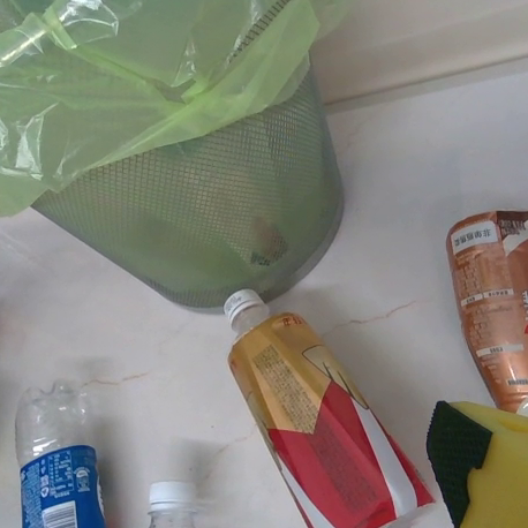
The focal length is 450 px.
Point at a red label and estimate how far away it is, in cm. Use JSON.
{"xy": [332, 435], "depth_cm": 24.9}
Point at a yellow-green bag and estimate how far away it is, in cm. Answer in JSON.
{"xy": [165, 99], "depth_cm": 18.6}
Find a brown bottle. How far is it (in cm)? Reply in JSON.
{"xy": [517, 308], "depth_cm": 24.7}
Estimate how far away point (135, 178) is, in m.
0.239
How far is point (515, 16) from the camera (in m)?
0.381
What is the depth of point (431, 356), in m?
0.307
